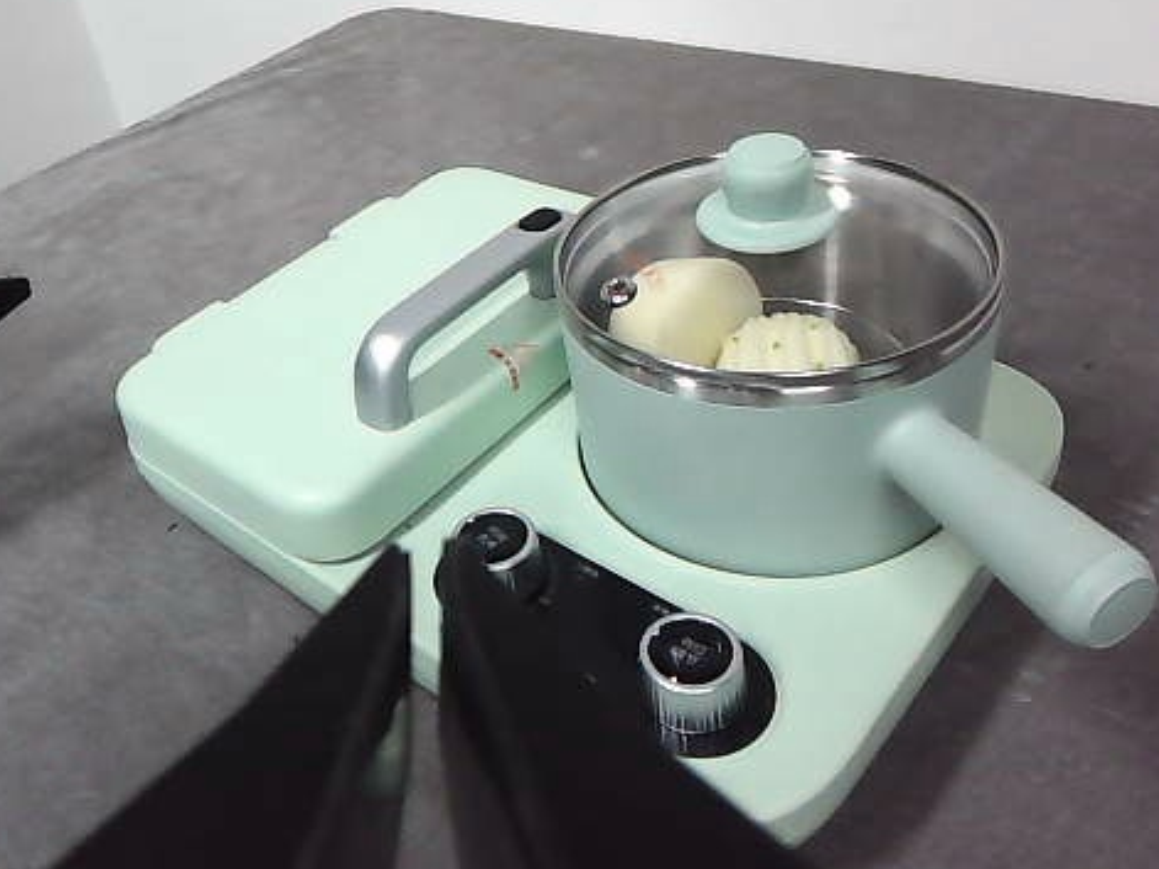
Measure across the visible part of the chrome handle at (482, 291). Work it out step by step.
Physical size ≈ 12.6 cm
Opposite edges: (357, 402), (568, 217)
Apparent size = √((568 - 357)² + (402 - 217)²) = 281 px
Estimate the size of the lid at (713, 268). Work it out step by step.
Physical size ≈ 15.2 cm
Opposite edges: (557, 268), (1000, 268)
Apparent size = 1000 - 557 = 443 px
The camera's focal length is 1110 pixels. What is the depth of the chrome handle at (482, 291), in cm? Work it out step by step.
Distance = focal length · physical size / apparent size = 1110 · 12.6 / 281 = 49.8 cm
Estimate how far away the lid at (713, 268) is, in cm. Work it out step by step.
Distance = focal length · physical size / apparent size = 1110 · 15.2 / 443 = 38.1 cm
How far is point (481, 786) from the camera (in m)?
0.09
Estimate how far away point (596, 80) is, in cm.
92.1
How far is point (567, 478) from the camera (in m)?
0.46
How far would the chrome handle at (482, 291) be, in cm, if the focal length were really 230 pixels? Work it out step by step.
Distance = focal length · physical size / apparent size = 230 · 12.6 / 281 = 10.3 cm
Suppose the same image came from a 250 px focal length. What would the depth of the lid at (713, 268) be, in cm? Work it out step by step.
Distance = focal length · physical size / apparent size = 250 · 15.2 / 443 = 8.6 cm
